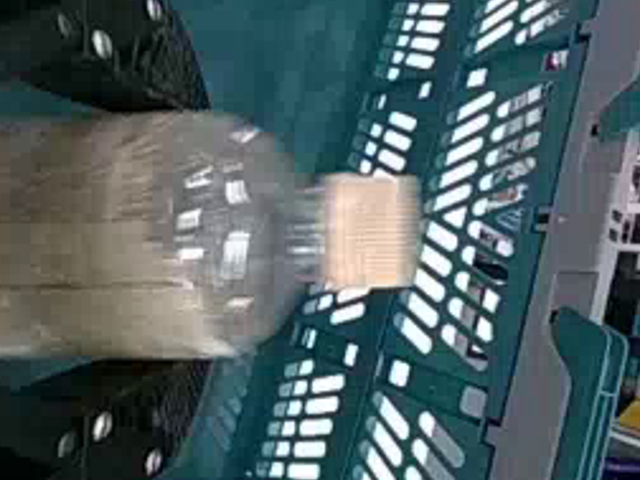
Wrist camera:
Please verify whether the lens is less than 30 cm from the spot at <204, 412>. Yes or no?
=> no
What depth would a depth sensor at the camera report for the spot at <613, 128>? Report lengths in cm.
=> 21.4
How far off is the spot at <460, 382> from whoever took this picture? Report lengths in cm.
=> 25.2
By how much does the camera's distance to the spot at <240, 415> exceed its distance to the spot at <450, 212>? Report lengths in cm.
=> 9.2
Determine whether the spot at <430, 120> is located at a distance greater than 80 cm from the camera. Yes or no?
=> no
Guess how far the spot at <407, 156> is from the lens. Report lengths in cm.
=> 33.7
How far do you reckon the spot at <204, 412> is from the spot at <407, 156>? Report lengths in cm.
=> 20.8
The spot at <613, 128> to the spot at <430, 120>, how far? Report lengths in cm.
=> 12.9
